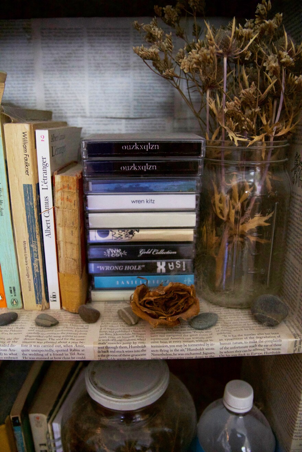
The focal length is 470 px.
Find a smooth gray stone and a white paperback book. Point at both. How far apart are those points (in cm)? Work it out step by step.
Smooth gray stone: pixel (269, 310), depth ≈ 45.3 cm
White paperback book: pixel (48, 163), depth ≈ 44.4 cm
Difference in the image plane ≈ 25.6 cm
Depth difference = 45.3 − 44.4 = 0.9 cm
Distance = √(difference in the image plane² + depth difference²) = √(25.6² + 0.9²) = 25.6 cm
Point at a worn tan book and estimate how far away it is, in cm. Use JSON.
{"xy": [27, 209], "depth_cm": 45.2}
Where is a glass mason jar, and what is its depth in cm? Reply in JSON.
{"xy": [242, 222], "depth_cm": 45.8}
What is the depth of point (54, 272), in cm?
47.3
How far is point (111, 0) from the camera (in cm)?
50.1
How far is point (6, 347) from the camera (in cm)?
42.8
